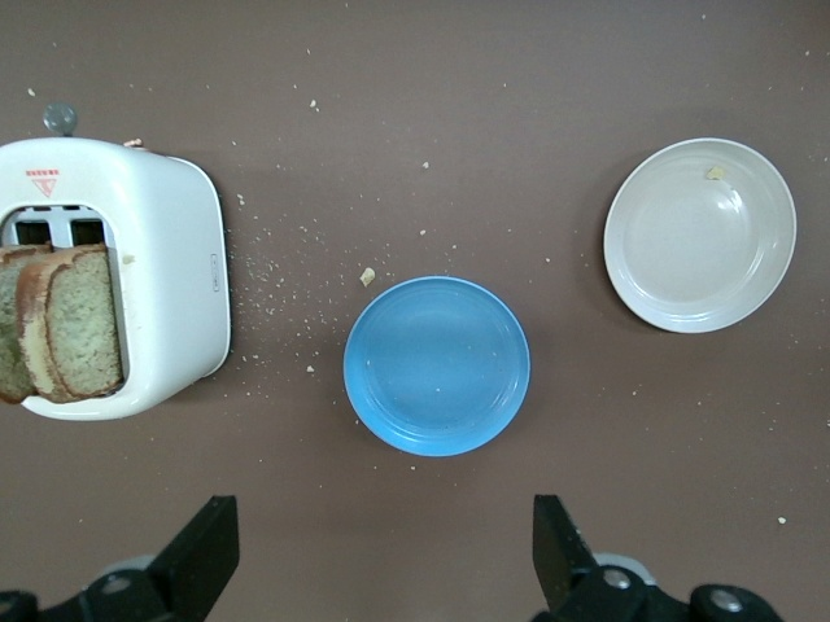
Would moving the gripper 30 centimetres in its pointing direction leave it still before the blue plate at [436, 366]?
yes
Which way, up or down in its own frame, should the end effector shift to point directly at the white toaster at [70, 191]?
up
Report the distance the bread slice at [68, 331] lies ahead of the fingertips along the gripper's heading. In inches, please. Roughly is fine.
7 inches
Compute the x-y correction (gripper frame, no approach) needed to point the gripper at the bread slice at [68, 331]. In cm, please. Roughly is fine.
left: 23 centimetres, up: 4 centimetres
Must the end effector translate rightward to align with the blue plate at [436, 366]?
yes
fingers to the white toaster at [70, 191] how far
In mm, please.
358 millimetres
